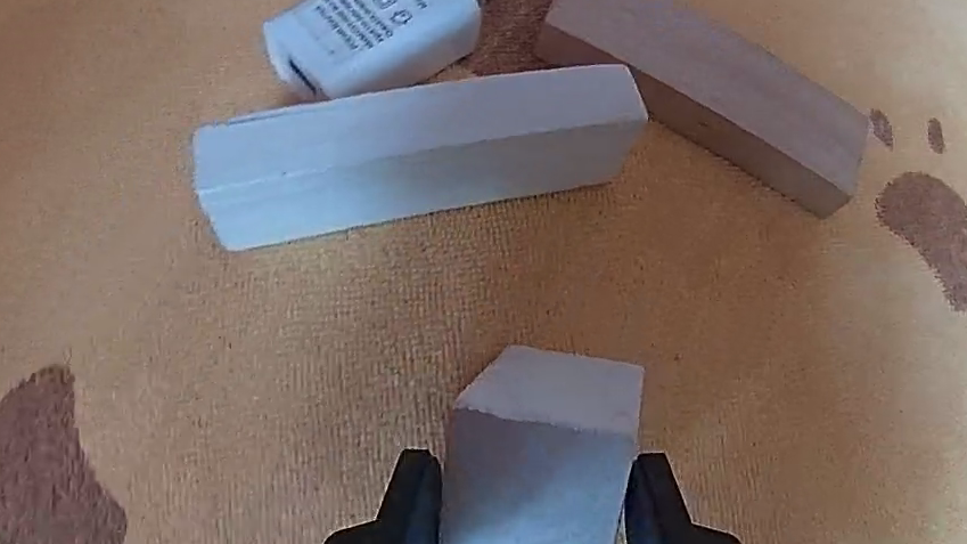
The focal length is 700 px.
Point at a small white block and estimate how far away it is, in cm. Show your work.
Location: (540, 520)
Edges: (444, 480), (623, 508)
Size in pixels = sqrt((623 - 444)^2 + (508 - 480)^2) = 181 px
Physical size ≈ 2.8 cm
Distance = focal length * physical size / size in pixels = 700 * 2.8 / 181 = 10.8 cm
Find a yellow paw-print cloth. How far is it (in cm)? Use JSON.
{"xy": [187, 406], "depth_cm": 13.1}
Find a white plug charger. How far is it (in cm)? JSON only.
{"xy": [375, 30], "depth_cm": 14.5}
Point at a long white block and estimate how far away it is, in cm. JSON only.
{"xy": [415, 167], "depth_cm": 13.4}
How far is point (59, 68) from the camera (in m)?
0.15
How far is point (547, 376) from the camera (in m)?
0.12
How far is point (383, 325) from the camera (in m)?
0.15
